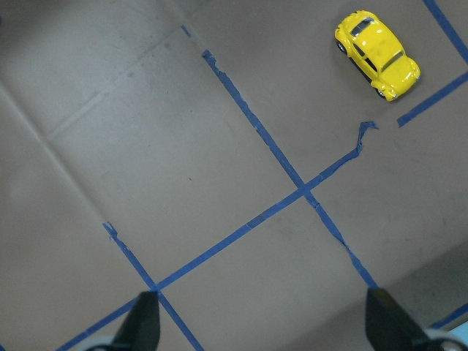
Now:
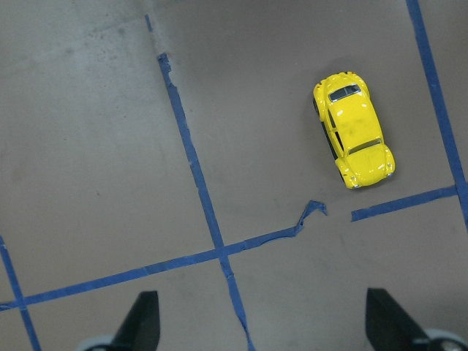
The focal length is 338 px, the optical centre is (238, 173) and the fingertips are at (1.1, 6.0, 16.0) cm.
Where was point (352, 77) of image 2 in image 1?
[362, 13]
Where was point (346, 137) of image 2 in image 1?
[376, 59]
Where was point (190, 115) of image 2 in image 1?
[243, 90]
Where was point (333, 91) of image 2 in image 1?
[353, 29]
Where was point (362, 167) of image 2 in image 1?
[395, 79]
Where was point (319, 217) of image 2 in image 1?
[372, 133]
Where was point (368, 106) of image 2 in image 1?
[383, 29]
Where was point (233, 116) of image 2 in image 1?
[277, 79]
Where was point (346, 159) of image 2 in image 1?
[381, 76]
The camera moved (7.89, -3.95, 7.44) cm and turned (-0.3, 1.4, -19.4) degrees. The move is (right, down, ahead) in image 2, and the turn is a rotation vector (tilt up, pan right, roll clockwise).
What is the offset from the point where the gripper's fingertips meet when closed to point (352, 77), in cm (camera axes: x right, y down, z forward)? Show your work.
In image 1: (362, 13)
Lens distortion: small
Without the rotation = (362, 13) rotated by (0.3, -1.4, 19.4) degrees = (399, 61)
Shift in x = 399 - 352 = 47 px
Pixels from centre = 399 - 238 = 161 px
Depth = (focal length · move right - pixels from centre · move ahead) / shift = (338 · 7.89 - 161 · 7.44) / 47 = (2666.82 - 1197.84) / 47 = 1468.98 / 47 = 31.3 cm
Right of the camera = (x - centre x) · depth / focal length = (352 - 238) · 31.3 / 338 = 10.6 cm
Down from the camera = (y - centre y) · depth / focal length = (77 - 173) · 31.3 / 338 = -8.9 cm
Offset = (right, down, depth) - fingertips = (10.6, -8.9, 31.3) - (1.1, 6.0, 16.0) = (9.5, -14.9, 15.3) cm
Between the fingers? no
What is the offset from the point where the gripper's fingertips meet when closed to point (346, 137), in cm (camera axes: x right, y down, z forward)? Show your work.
In image 1: (376, 59)
Lens distortion: small
Without the rotation = (376, 59) rotated by (0.3, -1.4, 19.4) degrees = (397, 109)
Shift in x = 397 - 346 = 51 px
Pixels from centre = 397 - 238 = 159 px
Depth = (focal length · move right - pixels from centre · move ahead) / shift = (338 · 7.89 - 159 · 7.44) / 51 = (2666.82 - 1182.96) / 51 = 1483.86 / 51 = 29.1 cm
Right of the camera = (x - centre x) · depth / focal length = (346 - 238) · 29.1 / 338 = 9.3 cm
Down from the camera = (y - centre y) · depth / focal length = (137 - 173) · 29.1 / 338 = -3.1 cm
Offset = (right, down, depth) - fingertips = (9.3, -3.1, 29.1) - (1.1, 6.0, 16.0) = (8.2, -9.1, 13.1) cm
Between the fingers? no
